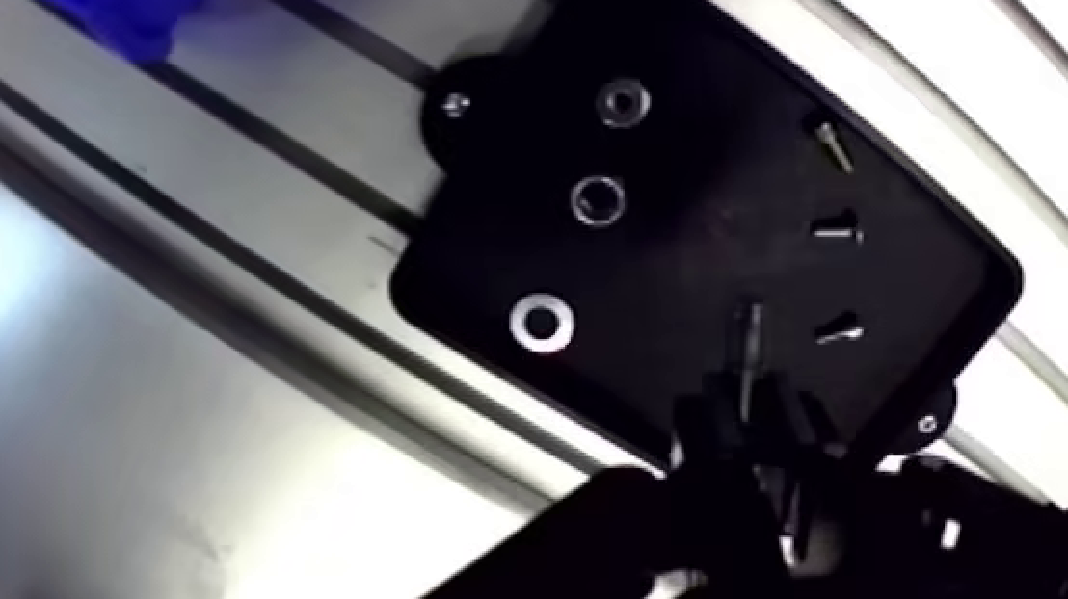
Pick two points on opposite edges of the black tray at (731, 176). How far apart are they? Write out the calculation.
Physical span ~ 15.0 cm
Opposite edges: (580, 416), (818, 89)
Apparent span = sqrt((818 - 580)**2 + (416 - 89)**2) = 404 px
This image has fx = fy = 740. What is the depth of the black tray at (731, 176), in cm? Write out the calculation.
Distance from the camera = focal length * physical span / apparent span = 740 * 15.0 / 404 = 27.5 cm
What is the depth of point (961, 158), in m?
0.252
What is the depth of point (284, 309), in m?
0.280
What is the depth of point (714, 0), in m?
0.232
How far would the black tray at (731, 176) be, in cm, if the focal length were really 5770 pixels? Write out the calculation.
Distance from the camera = focal length * physical span / apparent span = 5770 * 15.0 / 404 = 214.2 cm
